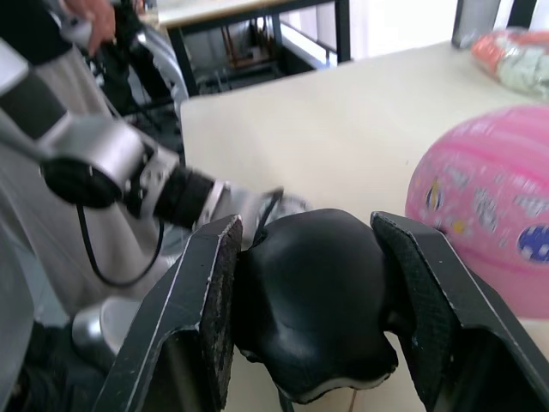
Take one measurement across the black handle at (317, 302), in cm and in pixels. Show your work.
Real size ≈ 4.2 cm
Edge pixels: (296, 213), (338, 388)
Apparent size = sqrt((338 - 296)^2 + (388 - 213)^2) = 180 px
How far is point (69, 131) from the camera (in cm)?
29.0
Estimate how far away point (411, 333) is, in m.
0.072
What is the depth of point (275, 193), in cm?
32.5
